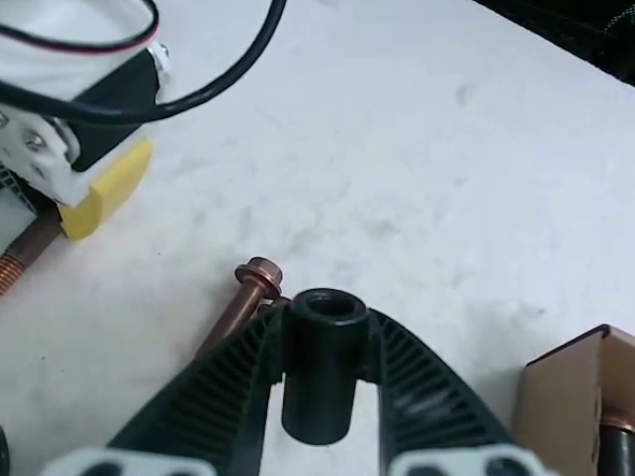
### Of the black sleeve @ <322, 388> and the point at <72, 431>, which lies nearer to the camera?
The black sleeve @ <322, 388>

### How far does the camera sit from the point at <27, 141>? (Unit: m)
Roughly 0.128 m

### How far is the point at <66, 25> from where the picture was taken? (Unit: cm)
Roughly 12.9 cm

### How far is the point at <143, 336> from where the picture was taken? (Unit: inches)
Roughly 7.1 in

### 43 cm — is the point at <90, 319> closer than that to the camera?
Yes

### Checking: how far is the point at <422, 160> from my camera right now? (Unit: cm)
Roughly 27.3 cm

